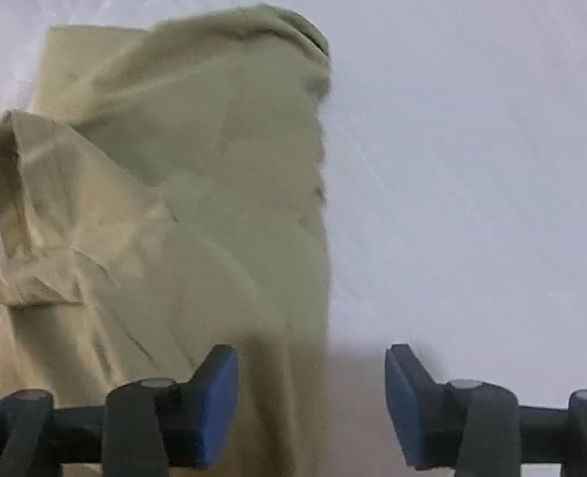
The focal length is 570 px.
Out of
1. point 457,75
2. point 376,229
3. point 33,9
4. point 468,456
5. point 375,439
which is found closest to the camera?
point 468,456

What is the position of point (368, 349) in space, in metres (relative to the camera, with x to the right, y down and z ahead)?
(0.039, 0.059, 0.300)

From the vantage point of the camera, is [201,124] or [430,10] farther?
[430,10]

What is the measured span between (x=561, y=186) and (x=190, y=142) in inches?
8.97

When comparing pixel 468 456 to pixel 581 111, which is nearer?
pixel 468 456

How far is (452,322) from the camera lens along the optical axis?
0.995 feet

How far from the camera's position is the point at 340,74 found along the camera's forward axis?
15.52 inches

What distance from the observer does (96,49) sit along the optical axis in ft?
1.09

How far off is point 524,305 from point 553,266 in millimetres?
32

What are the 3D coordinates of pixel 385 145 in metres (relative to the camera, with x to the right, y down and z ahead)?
(0.058, -0.059, 0.362)

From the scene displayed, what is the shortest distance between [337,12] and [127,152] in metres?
0.22

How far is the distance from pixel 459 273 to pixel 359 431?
10.5 cm

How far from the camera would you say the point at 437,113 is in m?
0.37

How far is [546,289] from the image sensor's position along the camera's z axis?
307 mm

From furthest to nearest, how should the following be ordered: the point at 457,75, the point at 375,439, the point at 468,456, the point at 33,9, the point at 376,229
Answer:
the point at 33,9 > the point at 457,75 > the point at 376,229 > the point at 375,439 > the point at 468,456

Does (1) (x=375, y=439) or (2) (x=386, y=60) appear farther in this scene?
(2) (x=386, y=60)

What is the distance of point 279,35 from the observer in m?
0.34

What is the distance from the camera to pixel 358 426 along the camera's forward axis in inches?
11.04

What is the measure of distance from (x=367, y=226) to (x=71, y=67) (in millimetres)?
209

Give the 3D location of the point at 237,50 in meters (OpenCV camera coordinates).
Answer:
(-0.033, -0.109, 0.324)

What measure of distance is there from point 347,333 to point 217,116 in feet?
0.45

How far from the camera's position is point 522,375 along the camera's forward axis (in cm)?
28.5

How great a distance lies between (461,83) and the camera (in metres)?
0.38
